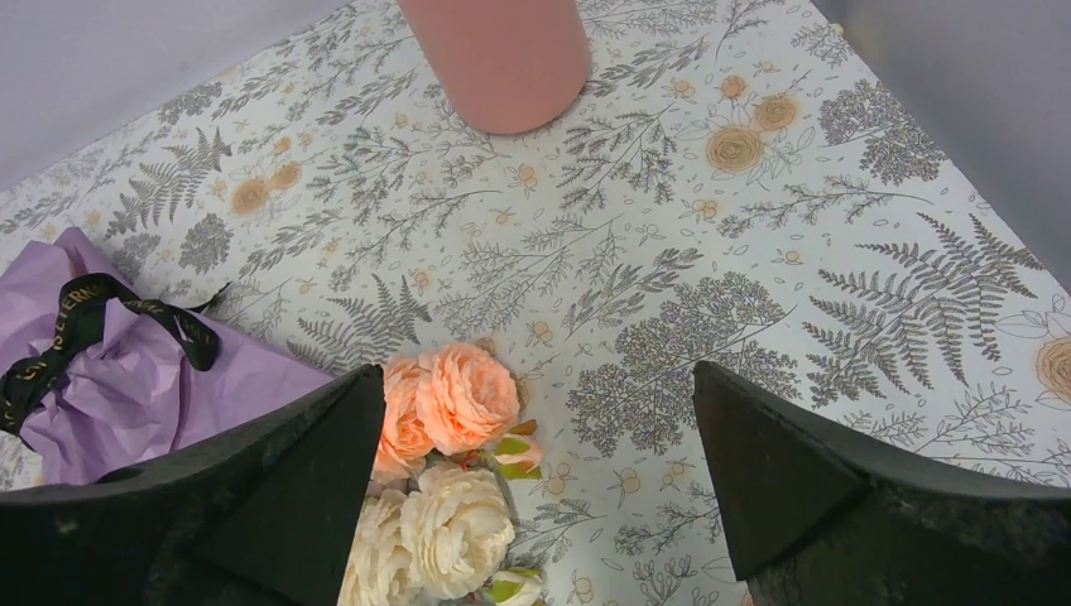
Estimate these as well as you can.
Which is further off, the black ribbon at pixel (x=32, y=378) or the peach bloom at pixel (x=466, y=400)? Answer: the black ribbon
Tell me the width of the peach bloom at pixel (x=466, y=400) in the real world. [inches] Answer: 2.6 inches
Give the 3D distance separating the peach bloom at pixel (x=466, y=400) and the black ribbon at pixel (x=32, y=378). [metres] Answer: 0.349 metres
